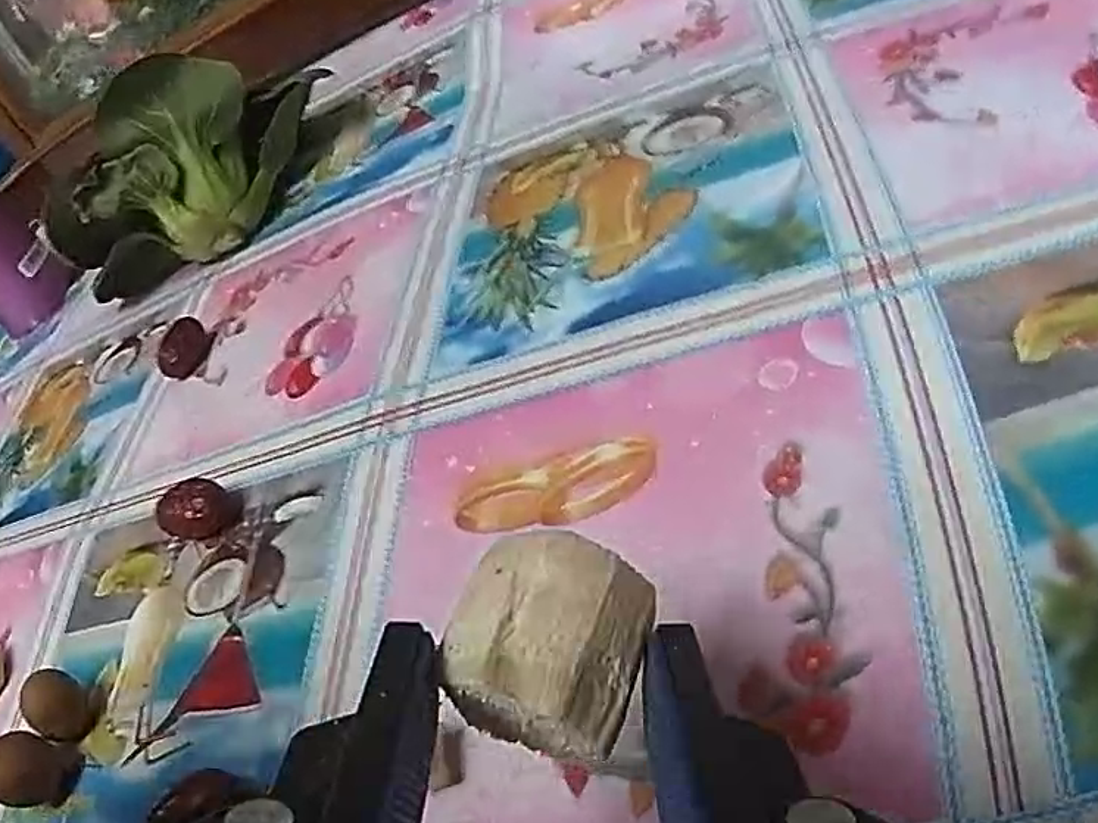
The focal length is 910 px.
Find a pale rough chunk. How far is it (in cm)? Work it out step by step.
Location: (552, 617)
Edge pixels: (511, 741), (584, 537)
Apparent size = √((584 - 511)² + (741 - 537)²) = 217 px
Physical size ≈ 2.9 cm
Distance = focal length × physical size / apparent size = 910 × 2.9 / 217 = 12.2 cm
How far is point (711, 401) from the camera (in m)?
0.22
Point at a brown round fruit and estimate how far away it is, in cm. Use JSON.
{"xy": [30, 770], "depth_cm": 21.6}
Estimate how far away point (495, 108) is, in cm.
40.1
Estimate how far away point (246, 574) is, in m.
0.25
